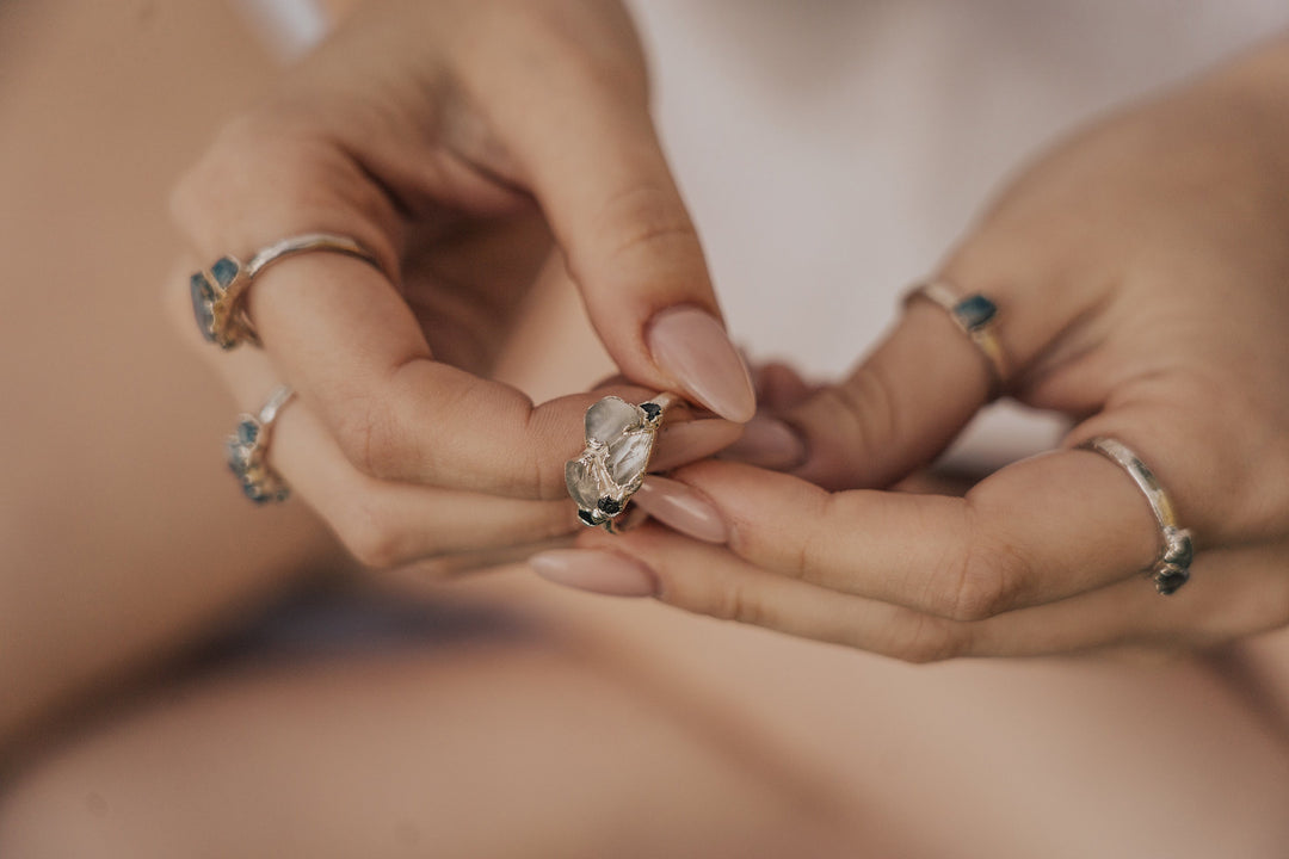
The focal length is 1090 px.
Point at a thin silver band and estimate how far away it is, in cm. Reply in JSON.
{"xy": [1161, 511], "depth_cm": 13.9}
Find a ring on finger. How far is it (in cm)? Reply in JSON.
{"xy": [239, 278], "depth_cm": 14.5}
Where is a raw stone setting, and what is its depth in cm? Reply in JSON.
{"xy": [612, 458], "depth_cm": 12.8}
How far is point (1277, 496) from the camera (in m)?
0.15
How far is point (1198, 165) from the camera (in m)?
0.18
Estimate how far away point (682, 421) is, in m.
0.14
